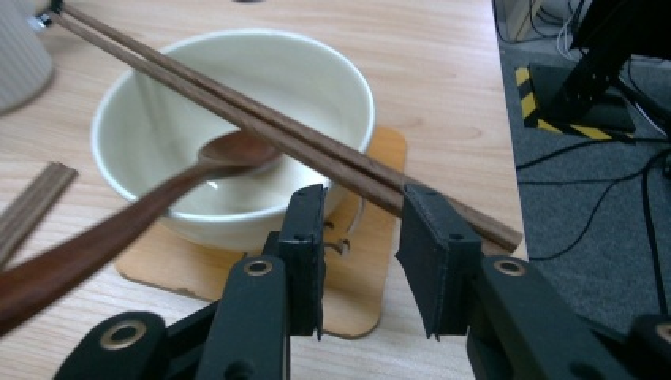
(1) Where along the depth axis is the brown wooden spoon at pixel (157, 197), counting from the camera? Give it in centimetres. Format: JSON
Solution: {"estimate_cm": 11.4}
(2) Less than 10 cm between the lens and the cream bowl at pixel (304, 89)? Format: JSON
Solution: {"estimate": false}
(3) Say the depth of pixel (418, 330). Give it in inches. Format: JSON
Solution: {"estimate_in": 6.5}
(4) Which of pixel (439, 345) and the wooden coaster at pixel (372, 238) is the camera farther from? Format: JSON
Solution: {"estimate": "wooden coaster at pixel (372, 238)"}
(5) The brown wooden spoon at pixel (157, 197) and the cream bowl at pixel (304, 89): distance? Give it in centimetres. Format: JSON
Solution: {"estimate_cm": 11.1}
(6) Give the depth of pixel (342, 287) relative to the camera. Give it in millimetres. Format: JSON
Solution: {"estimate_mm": 173}
